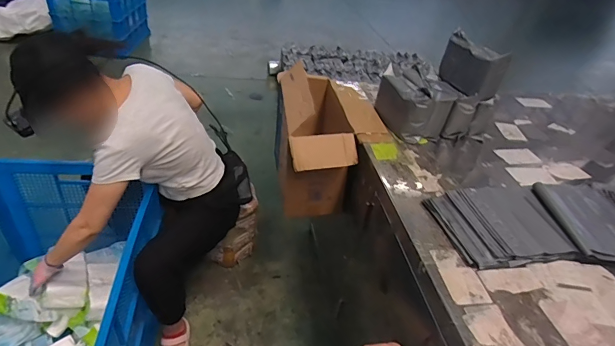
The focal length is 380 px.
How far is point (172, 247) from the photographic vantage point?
122.1 cm

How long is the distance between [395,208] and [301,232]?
0.95 meters

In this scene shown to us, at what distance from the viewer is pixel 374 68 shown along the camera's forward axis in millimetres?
2581

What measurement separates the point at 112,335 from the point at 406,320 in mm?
813

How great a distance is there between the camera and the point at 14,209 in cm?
141.7

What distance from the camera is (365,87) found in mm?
1388

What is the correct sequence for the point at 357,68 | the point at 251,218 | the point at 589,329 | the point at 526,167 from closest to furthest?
the point at 589,329 < the point at 526,167 < the point at 251,218 < the point at 357,68

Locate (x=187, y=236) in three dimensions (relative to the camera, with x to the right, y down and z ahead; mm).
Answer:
(-397, 209, 1257)

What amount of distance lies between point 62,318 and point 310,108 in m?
1.14

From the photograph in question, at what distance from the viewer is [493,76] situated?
106.4 cm

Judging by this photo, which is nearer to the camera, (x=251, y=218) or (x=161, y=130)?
(x=161, y=130)

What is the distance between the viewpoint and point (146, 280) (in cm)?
116.7

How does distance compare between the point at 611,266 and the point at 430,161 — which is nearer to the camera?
the point at 611,266

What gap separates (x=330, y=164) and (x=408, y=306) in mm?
485

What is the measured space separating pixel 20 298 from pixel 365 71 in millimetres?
2198

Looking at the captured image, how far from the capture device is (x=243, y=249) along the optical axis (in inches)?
65.64

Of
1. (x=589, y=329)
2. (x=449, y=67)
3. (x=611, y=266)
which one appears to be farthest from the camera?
(x=449, y=67)

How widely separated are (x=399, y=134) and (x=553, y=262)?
1.676 ft

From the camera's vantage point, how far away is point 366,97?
1.29 meters

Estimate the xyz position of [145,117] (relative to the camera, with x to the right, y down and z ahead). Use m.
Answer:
(-0.469, -0.160, 1.103)

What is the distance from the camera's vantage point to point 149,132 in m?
1.11

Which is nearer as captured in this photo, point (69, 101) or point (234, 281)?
point (69, 101)

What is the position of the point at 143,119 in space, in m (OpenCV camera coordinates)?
(-0.472, -0.155, 1.099)
